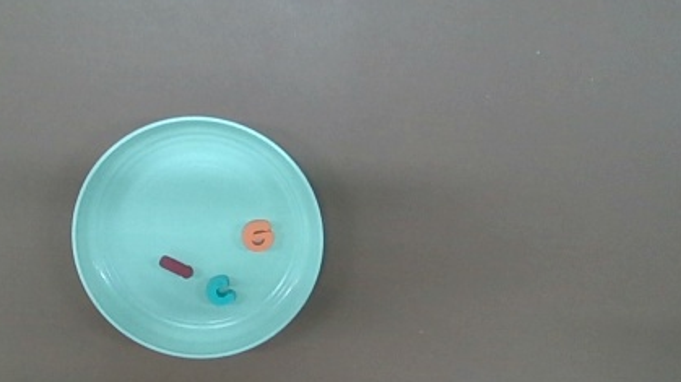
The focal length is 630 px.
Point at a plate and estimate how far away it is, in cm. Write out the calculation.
Pixel: (174, 194)
Edge pixels: (72, 237), (322, 237)
Apparent span = 322 - 72 = 250 px
True span ≈ 19.8 cm
Distance = focal length · true span / apparent span = 630 · 19.8 / 250 = 49.9 cm
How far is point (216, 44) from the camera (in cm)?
48.7
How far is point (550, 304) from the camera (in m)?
0.533
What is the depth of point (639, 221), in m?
0.517
